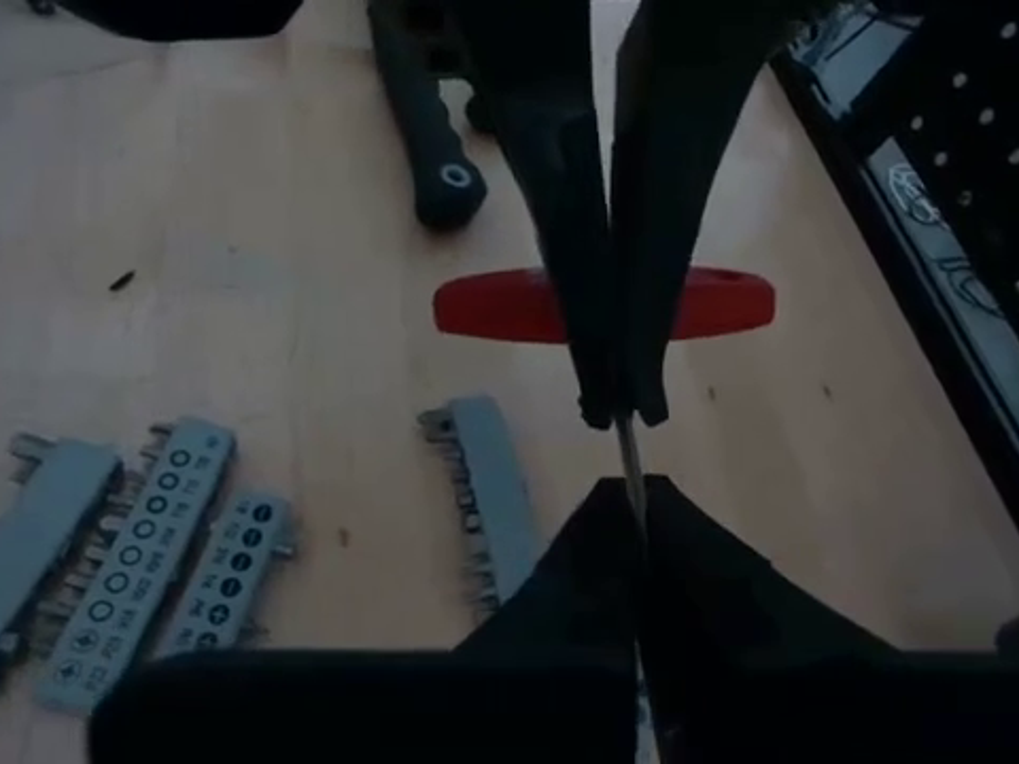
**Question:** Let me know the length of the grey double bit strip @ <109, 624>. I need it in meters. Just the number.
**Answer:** 0.083

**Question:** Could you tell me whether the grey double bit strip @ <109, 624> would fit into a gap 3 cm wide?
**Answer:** Yes

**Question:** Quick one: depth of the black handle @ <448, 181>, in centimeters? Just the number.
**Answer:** 29.5

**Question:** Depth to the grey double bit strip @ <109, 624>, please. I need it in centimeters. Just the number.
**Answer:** 17.6

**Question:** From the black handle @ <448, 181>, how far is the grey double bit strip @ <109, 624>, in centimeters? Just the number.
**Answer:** 20.3

